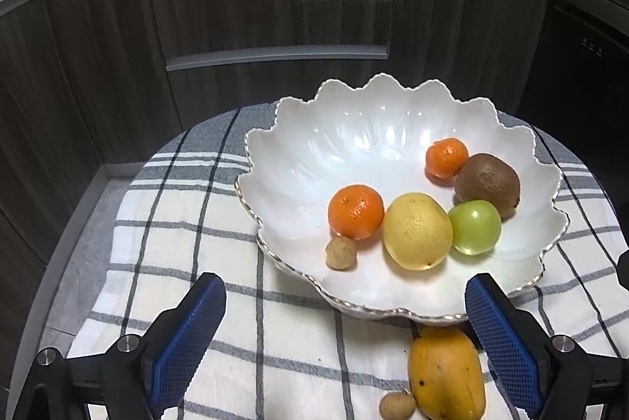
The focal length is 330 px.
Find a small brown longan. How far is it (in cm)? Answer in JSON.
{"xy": [340, 252], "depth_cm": 24.0}
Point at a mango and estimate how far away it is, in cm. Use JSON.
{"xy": [448, 377], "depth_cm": 17.0}
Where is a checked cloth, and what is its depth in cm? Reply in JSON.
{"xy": [222, 230], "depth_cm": 28.9}
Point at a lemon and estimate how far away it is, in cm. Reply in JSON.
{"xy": [417, 230], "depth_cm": 22.6}
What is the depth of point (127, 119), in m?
0.832
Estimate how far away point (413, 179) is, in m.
0.337
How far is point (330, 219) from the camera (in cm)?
26.2
